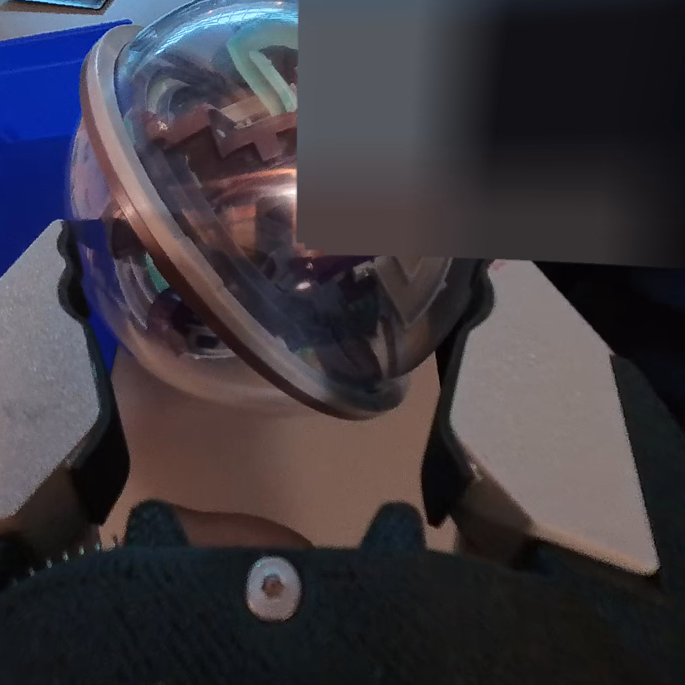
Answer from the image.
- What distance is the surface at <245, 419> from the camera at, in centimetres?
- Roughly 32.2 cm from the viewpoint.
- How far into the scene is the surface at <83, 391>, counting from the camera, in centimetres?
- 7.4 cm, roughly.
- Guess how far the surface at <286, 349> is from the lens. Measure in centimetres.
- Approximately 10.8 cm.
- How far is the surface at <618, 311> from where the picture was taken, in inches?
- Roughly 13.5 in.
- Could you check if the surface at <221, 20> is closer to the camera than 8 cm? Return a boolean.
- False
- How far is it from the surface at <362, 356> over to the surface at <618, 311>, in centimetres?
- Somewhere around 28.3 cm.
